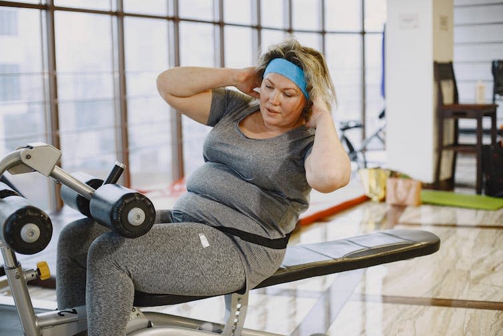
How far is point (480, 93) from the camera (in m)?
5.66
